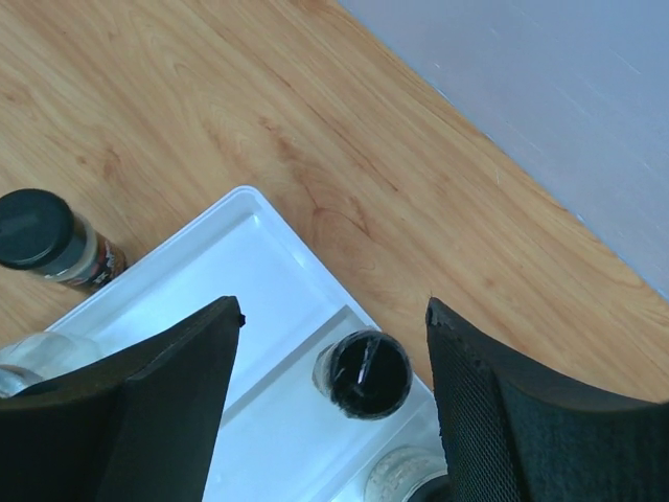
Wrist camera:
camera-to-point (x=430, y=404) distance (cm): 30.9
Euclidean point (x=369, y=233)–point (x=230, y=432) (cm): 17.0
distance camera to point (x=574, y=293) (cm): 35.1
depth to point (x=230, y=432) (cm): 29.6
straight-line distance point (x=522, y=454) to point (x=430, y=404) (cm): 26.2
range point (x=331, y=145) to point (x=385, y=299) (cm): 13.0
